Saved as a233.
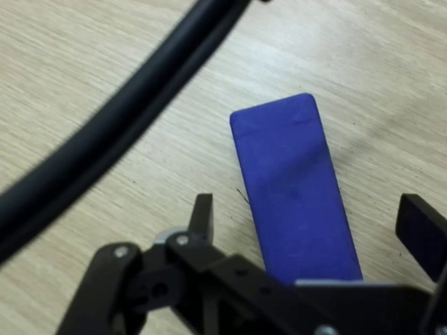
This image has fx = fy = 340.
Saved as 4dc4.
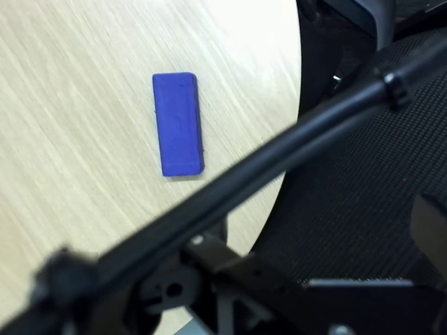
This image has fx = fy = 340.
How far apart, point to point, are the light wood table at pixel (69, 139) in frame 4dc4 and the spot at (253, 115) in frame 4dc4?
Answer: 23.8 cm
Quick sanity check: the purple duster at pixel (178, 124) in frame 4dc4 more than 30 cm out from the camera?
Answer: Yes
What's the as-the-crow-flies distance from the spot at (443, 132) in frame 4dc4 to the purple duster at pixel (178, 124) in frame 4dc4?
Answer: 29.0 cm
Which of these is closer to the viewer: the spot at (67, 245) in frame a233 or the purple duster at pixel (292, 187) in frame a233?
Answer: The purple duster at pixel (292, 187) in frame a233
